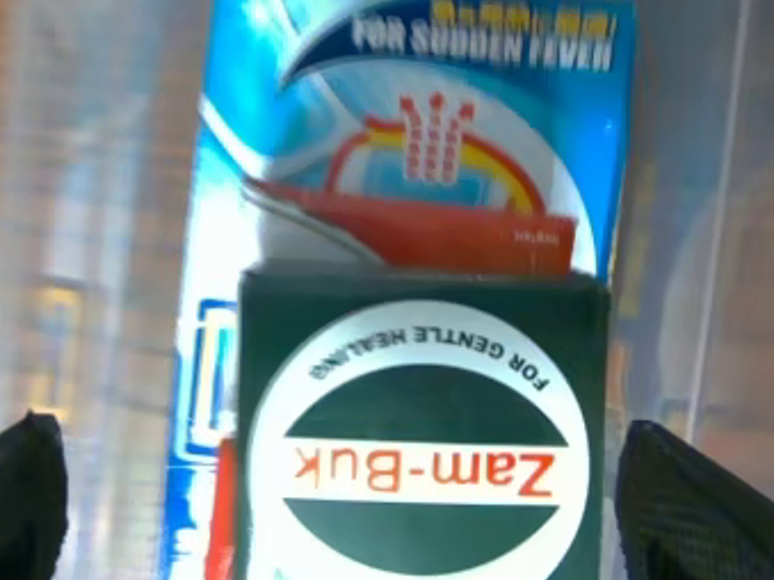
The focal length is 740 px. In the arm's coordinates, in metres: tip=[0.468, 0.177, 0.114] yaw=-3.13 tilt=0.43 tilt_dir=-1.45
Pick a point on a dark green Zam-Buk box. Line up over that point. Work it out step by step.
Dark green Zam-Buk box: pixel (425, 373)
Where the gripper would land: (349, 416)
Error right in the image ≈ 0.012 m
Error up in the image ≈ 0.007 m
Image right, in the arm's axes = (cos(yaw), sin(yaw)) = (cos(-3.13), sin(-3.13)) = (-1.000, -0.012)
Image up, in the arm's axes = (-sin(yaw), cos(yaw)) = (0.012, -1.000)
Move = error right × image right + error up × image up = 0.012 × (-1.000, -0.012) + 0.007 × (0.012, -1.000) = (-0.012, -0.007) m
New position = tip + move = (0.468, 0.177) + (-0.012, -0.007) = (0.456, 0.170) m
Distance to move = √((-0.012)² + (-0.007)²) = 0.014 m
Lined up already (within 0.02 m)? 0.014 < 0.02, so yes
